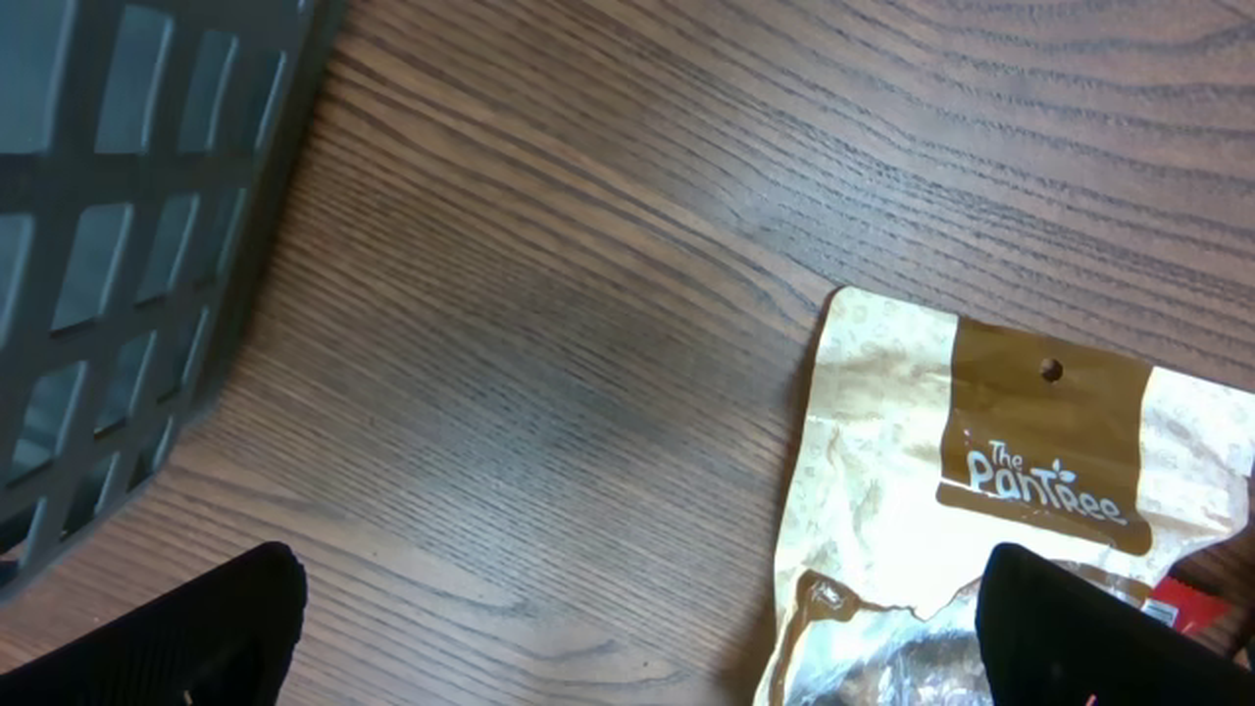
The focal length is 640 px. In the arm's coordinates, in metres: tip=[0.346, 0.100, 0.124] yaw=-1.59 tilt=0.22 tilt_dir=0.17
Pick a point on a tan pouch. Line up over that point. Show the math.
Tan pouch: pixel (995, 434)
Where the gripper would land: (644, 360)
Offset right in the image ≈ 0.114 m
Offset up in the image ≈ -0.017 m
Image right, in the arm's axes = (cos(yaw), sin(yaw)) = (cos(-1.59), sin(-1.59)) = (-0.019, -1.000)
Image up, in the arm's axes = (-sin(yaw), cos(yaw)) = (1.000, -0.019)
Move = offset right × image right + offset up × image up = 0.114 × (-0.019, -1.000) + (-0.017) × (1.000, -0.019) = (-0.019, -0.114) m
New position = tip + move = (0.346, 0.100) + (-0.019, -0.114) = (0.327, -0.014) m
Distance to move = √((-0.019)² + (-0.114)²) = 0.116 m
Lined up before moving (within 0.02 m)? 0.116 ≥ 0.02, so no
